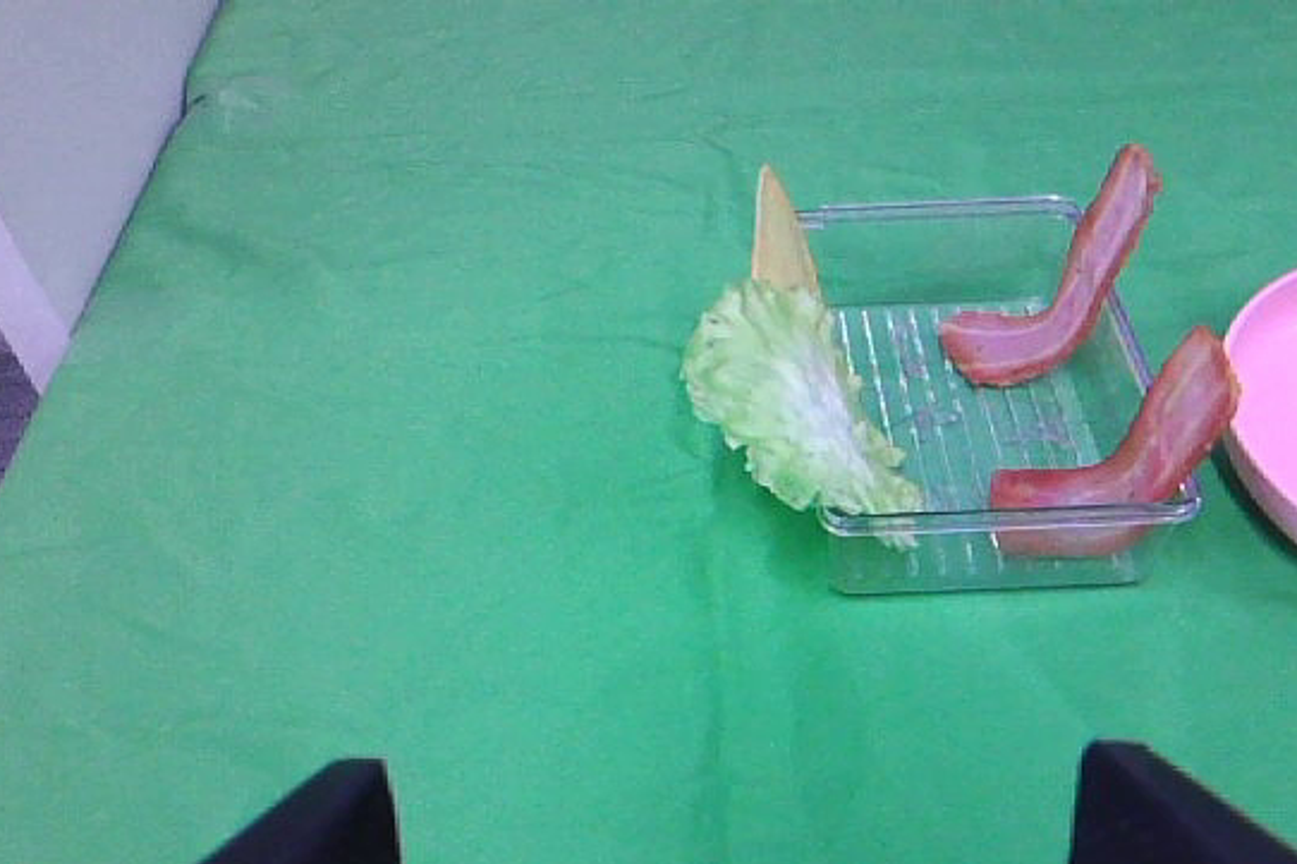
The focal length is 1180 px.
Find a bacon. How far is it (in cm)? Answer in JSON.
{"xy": [996, 348], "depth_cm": 53.1}
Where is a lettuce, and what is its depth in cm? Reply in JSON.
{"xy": [766, 372], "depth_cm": 43.6}
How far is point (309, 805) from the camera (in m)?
0.104
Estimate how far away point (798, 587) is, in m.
0.451
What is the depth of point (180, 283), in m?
0.580
